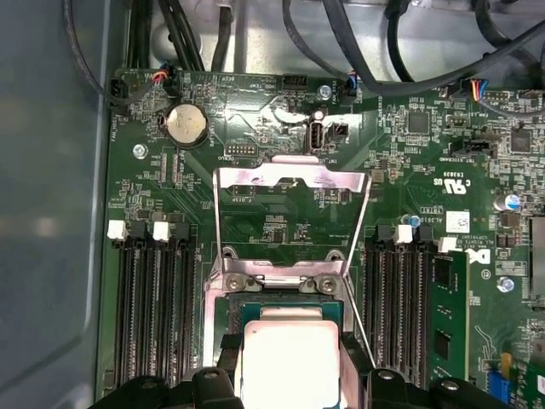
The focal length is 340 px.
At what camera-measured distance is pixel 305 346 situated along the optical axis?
14.5 cm

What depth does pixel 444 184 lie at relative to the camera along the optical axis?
0.180 m

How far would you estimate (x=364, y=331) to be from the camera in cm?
17.2

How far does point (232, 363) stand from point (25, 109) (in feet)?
0.371

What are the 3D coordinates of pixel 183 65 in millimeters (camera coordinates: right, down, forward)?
(-48, -79, 187)

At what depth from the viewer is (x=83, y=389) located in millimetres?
159

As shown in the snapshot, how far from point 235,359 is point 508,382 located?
142 mm

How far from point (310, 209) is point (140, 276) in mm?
92

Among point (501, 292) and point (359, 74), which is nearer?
point (359, 74)

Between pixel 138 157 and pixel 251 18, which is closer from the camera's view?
pixel 138 157

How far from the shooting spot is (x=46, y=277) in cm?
12.9

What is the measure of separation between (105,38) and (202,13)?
59mm

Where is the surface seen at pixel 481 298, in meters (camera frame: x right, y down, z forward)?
(0.112, 0.048, 0.178)

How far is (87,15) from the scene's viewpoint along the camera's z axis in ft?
0.493

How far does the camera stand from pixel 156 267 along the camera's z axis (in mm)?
168

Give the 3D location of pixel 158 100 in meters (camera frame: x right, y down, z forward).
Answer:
(-0.058, -0.056, 0.175)

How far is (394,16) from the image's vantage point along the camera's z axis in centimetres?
18.8

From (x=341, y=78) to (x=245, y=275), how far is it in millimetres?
110

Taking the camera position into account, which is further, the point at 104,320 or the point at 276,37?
the point at 276,37

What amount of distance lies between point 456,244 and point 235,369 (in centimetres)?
13.3

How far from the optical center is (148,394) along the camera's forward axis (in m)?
0.095
